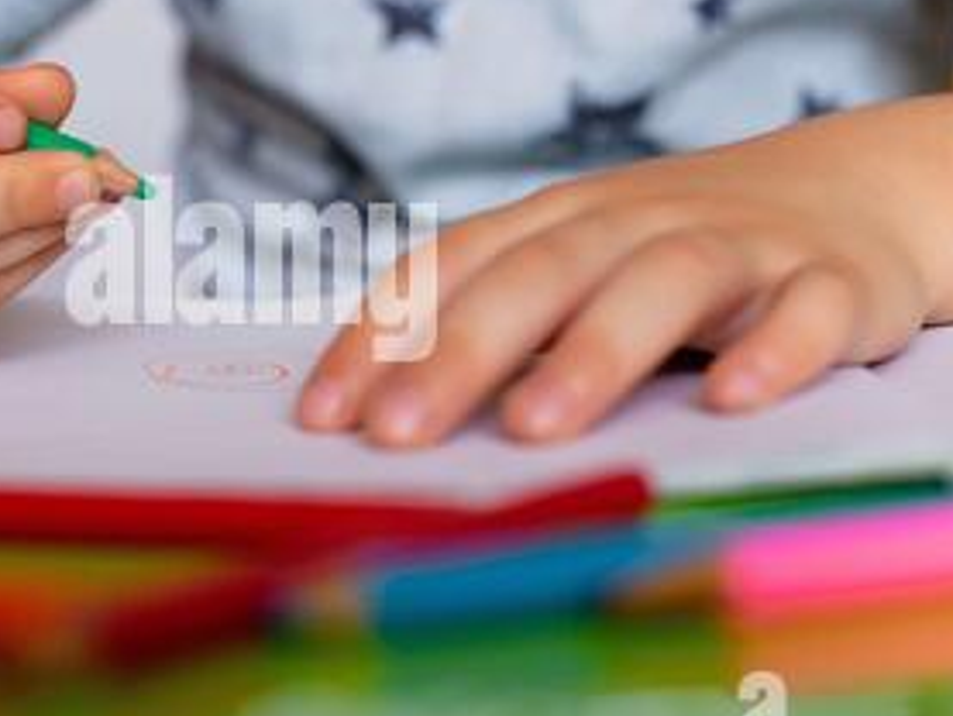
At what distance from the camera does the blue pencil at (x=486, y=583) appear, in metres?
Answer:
It's about 0.51 metres away.
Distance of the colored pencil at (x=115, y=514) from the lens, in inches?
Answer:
Roughly 21 inches from the viewpoint.
